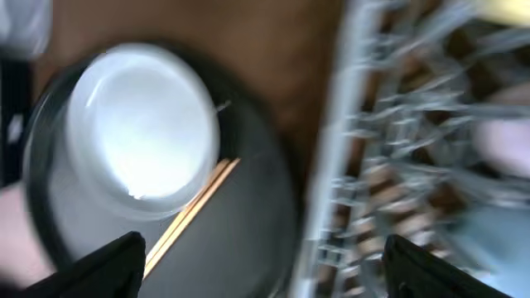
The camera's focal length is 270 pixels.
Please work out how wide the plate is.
Edge to edge, the plate spans 0.189 meters.

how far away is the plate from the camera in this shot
From the viewpoint of this photo, the plate is 0.318 meters away.

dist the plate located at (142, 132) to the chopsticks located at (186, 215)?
In the real scene, the plate and the chopsticks are separated by 0.112 meters, point to point.

